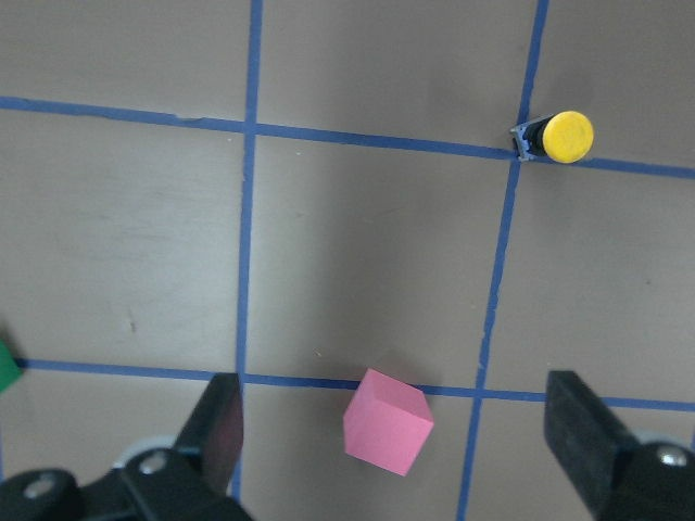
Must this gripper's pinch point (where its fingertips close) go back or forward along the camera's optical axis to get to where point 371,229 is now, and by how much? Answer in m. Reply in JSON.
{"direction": "forward", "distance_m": 0.305}

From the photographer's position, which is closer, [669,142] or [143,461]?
[143,461]

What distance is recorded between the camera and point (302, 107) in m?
0.436

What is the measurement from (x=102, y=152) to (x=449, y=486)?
46.7 centimetres

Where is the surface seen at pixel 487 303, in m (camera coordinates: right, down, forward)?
(0.125, 0.043, 0.487)

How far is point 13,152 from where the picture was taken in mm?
433

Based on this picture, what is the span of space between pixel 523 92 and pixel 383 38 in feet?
0.430

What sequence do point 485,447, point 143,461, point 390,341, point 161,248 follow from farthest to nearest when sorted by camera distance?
point 485,447
point 390,341
point 161,248
point 143,461

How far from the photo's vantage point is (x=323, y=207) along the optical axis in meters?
0.458

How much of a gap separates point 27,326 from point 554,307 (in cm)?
49.8

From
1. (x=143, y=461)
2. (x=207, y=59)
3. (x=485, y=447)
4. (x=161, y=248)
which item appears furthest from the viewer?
(x=485, y=447)

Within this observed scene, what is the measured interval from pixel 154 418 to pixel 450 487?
0.309 metres

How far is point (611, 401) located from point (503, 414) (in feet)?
0.372

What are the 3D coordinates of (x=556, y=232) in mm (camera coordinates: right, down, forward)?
(187, -24, 475)

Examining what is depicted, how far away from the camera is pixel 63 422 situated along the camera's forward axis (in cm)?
49.4

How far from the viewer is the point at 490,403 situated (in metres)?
0.512

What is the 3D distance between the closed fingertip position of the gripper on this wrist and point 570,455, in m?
0.054

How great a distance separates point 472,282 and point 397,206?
0.338 feet

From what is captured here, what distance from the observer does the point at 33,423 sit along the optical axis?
0.493 m

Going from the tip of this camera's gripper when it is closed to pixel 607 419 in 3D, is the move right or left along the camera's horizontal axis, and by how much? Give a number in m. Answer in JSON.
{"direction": "right", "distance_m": 0.045}

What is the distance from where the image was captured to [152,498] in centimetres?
8.8

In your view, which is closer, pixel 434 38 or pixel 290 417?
pixel 434 38

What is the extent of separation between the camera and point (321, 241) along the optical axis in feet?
1.524

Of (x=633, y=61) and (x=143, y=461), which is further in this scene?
(x=633, y=61)

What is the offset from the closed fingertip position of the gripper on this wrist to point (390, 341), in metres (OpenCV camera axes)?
(0.021, 0.041, 0.331)

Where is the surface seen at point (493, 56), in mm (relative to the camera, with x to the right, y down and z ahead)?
(118, -173, 436)

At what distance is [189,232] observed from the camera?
1.499 ft
